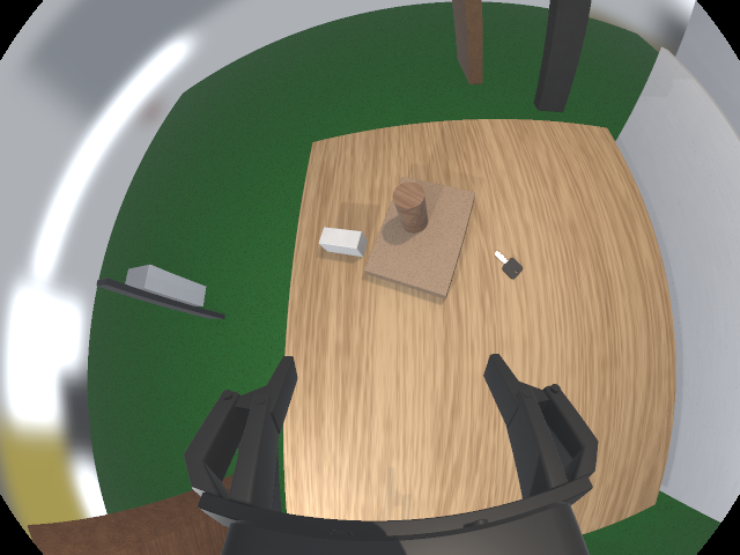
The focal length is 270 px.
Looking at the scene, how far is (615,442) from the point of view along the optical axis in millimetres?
219

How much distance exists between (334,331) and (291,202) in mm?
1499

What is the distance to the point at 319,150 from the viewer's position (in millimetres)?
504

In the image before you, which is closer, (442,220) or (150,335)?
(442,220)

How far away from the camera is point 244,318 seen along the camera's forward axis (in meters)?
1.526

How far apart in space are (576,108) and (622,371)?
87.76 inches

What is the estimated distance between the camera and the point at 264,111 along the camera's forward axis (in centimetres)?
220.4

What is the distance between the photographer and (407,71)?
1860mm

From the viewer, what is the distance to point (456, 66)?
1.751 metres

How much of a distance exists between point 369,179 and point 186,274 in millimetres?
2011

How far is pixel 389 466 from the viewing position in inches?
12.06

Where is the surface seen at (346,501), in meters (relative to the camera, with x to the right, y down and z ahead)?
(-0.036, 0.336, 0.301)

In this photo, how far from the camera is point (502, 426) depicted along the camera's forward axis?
286 mm

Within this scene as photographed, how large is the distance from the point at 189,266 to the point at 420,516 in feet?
7.310

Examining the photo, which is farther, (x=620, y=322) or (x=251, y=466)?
(x=620, y=322)

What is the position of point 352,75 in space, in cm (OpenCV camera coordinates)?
(-17.0, -191.2, 202.3)

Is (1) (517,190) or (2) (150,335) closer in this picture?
(1) (517,190)

